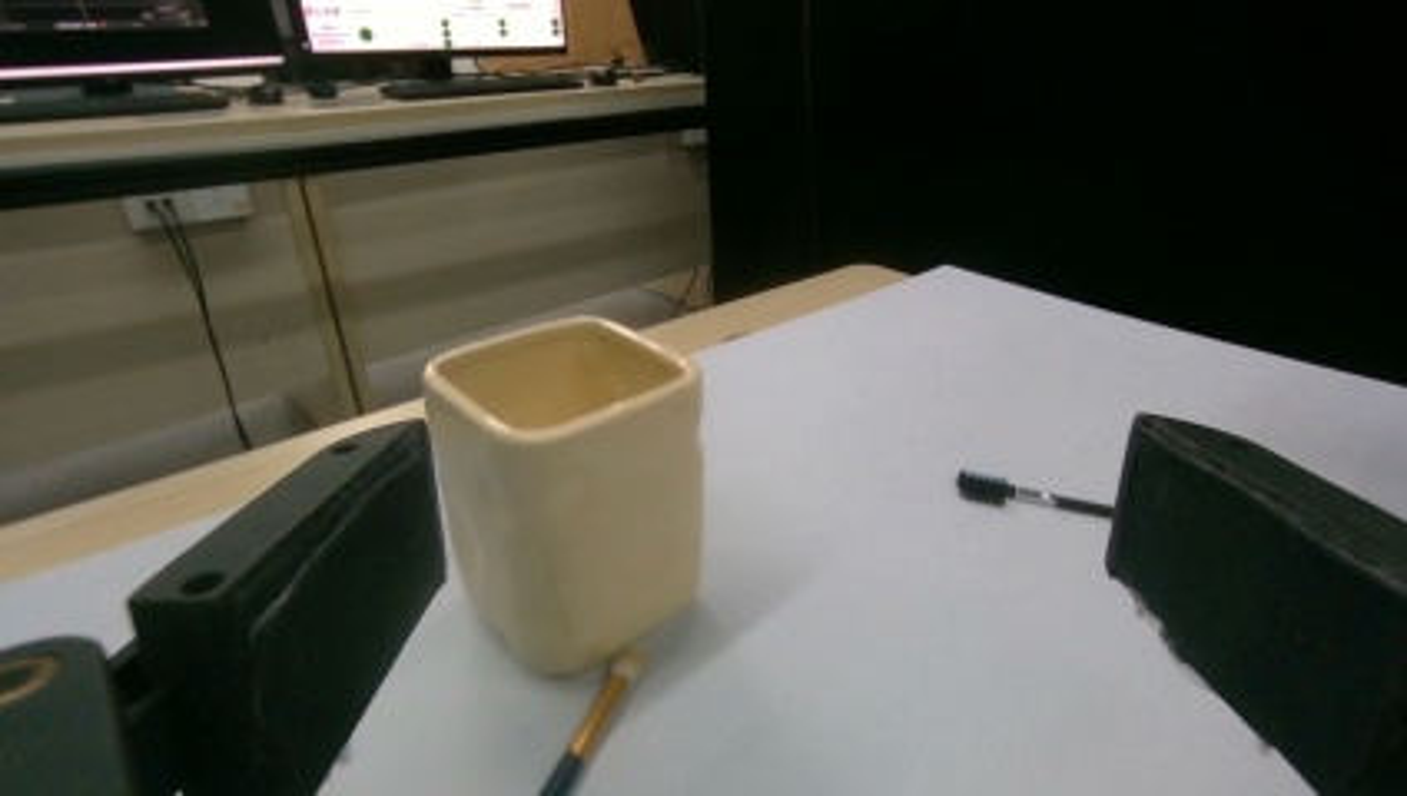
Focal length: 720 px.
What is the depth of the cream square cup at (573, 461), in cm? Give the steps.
Actual size ≈ 13.5 cm
Endpoints: (550, 322), (606, 659)
Apparent size = sqrt((606 - 550)^2 + (659 - 322)^2) = 342 px
Distance from the camera = focal length * actual size / apparent size = 720 * 13.5 / 342 = 28.4 cm
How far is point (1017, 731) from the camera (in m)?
0.254
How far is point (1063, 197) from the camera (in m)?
1.120
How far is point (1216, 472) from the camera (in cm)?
7.5
